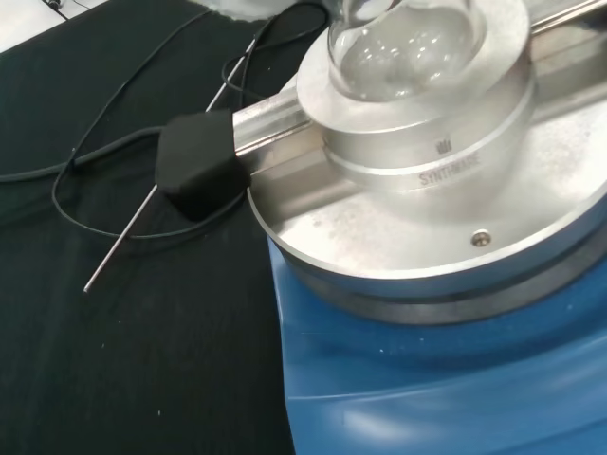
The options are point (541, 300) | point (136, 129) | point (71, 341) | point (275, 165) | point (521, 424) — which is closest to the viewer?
point (521, 424)

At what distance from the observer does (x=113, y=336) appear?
331 mm

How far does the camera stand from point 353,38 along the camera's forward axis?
0.195 meters

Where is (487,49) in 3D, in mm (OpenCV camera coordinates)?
(55, -54, 177)

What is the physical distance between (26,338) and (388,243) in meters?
0.271

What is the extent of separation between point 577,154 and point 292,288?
0.112m

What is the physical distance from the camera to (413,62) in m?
0.183

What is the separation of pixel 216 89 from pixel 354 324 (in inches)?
11.69

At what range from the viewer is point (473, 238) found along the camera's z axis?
17.1 centimetres

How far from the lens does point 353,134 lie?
0.179 metres

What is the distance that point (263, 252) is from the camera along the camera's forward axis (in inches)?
12.87

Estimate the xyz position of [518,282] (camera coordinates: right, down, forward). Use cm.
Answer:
(6.5, 1.6, 17.8)

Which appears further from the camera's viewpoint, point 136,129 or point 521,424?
point 136,129

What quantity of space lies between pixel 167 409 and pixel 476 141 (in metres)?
0.199

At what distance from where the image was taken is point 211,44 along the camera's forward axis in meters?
0.502

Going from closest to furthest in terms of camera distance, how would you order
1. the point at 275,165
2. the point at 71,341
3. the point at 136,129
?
1. the point at 275,165
2. the point at 71,341
3. the point at 136,129

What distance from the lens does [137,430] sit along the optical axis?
0.938 feet

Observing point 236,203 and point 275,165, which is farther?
point 236,203

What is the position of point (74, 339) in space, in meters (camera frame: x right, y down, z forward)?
(-0.135, 0.065, 0.341)

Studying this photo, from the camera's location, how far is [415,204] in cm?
18.7

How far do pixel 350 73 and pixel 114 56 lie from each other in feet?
1.417

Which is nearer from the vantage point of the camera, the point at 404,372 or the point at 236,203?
the point at 404,372
